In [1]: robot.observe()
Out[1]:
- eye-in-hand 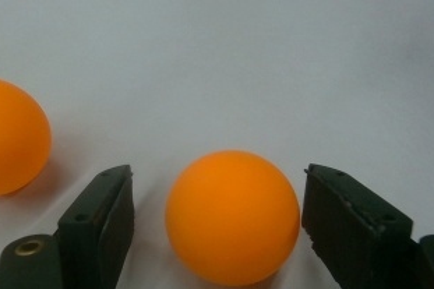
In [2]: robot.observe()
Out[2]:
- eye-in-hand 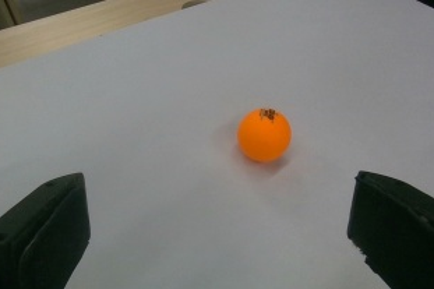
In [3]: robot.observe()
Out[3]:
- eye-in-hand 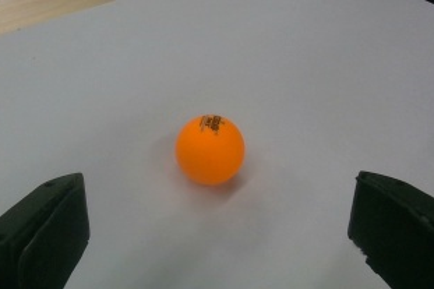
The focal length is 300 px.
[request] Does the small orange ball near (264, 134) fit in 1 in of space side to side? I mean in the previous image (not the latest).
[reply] No
